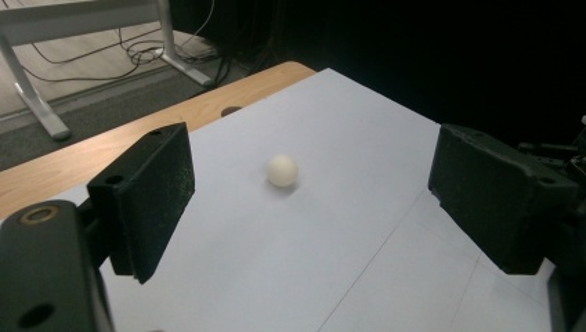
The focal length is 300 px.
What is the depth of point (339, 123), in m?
0.507
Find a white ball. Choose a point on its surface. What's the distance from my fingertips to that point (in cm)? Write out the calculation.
Where the fingertips would meet: at (305, 152), depth: about 10.8 cm
White ball: at (281, 169), depth: about 36.2 cm
Ahead = object depth - fingertip depth = 36.2 - 10.8 = 25.4 cm
Right of the fingertips: about -1.8 cm
Down from the fingertips: about 0.9 cm
Distance = sqrt(ahead^2 + right^2 + down^2) = sqrt(25.4^2 + (-1.8)^2 + 0.9^2) = 25.5 cm
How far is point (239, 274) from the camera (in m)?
0.292
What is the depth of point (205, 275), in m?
0.287
